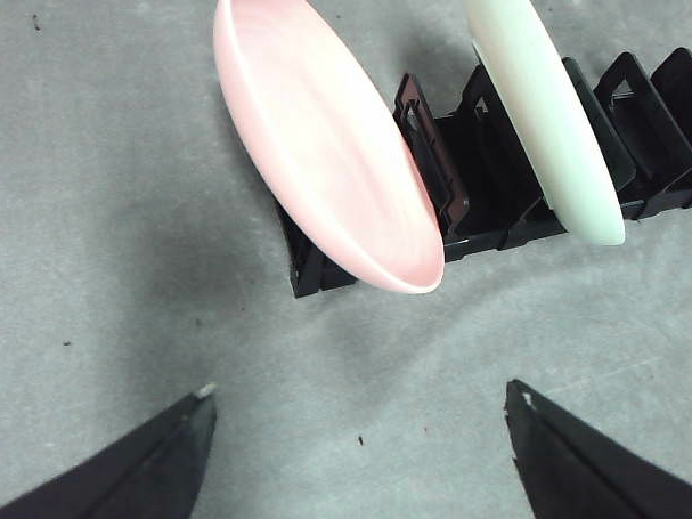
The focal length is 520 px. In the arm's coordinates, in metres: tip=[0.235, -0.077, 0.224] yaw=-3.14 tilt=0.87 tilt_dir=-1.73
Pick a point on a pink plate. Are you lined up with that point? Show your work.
Pink plate: pixel (326, 147)
Where the gripper would land if lowered straight down: (297, 491)
Error right in the image ≈ -0.001 m
Error up in the image ≈ 0.177 m
Image right, in the arm's axes = (cos(yaw), sin(yaw)) = (cos(-3.14), sin(-3.14)) = (-1.000, -0.002)
Image up, in the arm's axes = (-sin(yaw), cos(yaw)) = (0.002, -1.000)
Move = error right × image right + error up × image up = -0.001 × (-1.000, -0.002) + 0.177 × (0.002, -1.000) = (0.001, -0.177) m
Goal = tip + move = (0.235, -0.077) + (0.001, -0.177) = (0.236, -0.254) m
Distance to move = √(0.001² + (-0.177)²) = 0.177 m
Lined up (within 0.02 m)? 0.177 ≥ 0.02, so no
